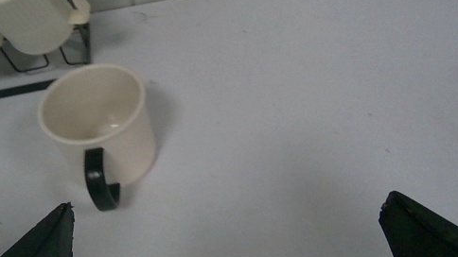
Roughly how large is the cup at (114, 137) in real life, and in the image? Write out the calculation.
Actual span ≈ 12.1 cm
Edge pixels: (69, 72), (141, 176)
Span in pixels = √((141 - 69)² + (176 - 72)²) = 126 px
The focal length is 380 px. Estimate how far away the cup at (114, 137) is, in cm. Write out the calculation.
Depth = focal length · actual span / span in pixels = 380 · 12.1 / 126 = 36.5 cm
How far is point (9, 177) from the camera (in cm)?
39.1
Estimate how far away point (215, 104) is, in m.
0.430
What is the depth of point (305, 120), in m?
0.402
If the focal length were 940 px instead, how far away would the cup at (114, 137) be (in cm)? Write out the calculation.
Depth = focal length · actual span / span in pixels = 940 · 12.1 / 126 = 90.3 cm
